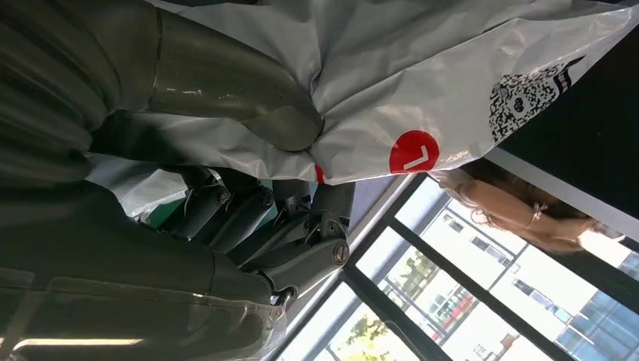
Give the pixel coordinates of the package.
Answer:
(422, 68)

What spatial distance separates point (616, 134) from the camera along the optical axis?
193mm

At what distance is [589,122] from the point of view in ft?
0.662

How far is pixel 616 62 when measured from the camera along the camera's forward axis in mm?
203

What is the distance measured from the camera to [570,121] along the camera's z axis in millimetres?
209
